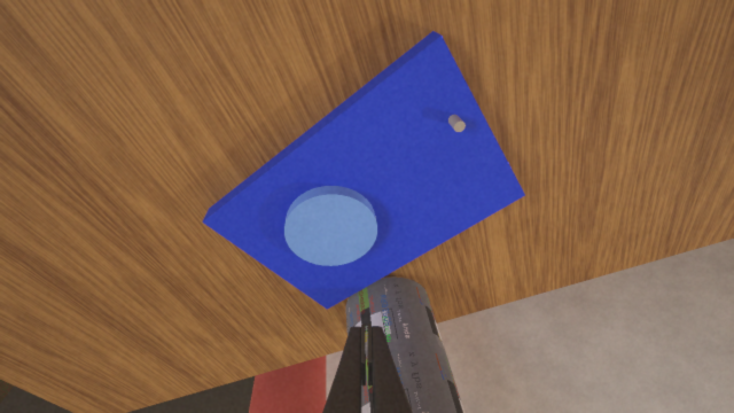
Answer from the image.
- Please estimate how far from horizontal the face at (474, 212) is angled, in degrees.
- 0°
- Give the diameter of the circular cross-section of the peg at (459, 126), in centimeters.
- 0.5 cm
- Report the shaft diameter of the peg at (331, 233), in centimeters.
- 5.3 cm
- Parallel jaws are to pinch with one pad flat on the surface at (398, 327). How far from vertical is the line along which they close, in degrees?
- 90°
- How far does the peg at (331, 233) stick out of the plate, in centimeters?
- 0.9 cm
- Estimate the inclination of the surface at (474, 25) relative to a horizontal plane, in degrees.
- 0°
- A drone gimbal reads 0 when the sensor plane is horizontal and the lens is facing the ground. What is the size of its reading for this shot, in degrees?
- 36°
